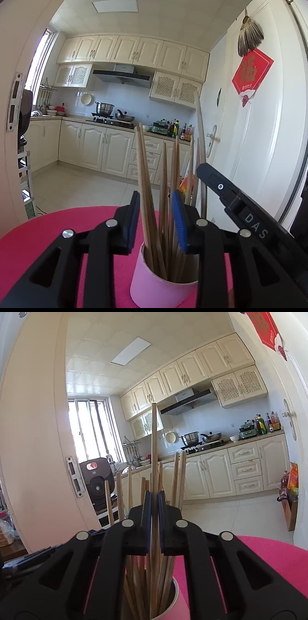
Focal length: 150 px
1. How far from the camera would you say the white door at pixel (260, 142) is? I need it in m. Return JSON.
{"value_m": 0.482}
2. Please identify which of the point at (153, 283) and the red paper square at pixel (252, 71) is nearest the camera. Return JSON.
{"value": "point at (153, 283)"}
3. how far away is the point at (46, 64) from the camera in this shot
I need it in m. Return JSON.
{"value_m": 1.583}
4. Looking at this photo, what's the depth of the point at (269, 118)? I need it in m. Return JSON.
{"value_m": 0.437}
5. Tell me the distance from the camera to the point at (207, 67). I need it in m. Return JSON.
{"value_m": 1.878}
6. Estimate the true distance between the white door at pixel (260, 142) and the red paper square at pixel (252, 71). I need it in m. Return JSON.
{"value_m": 0.405}
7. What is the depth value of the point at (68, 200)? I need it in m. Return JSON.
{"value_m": 1.320}
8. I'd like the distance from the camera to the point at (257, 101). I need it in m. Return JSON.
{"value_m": 0.525}
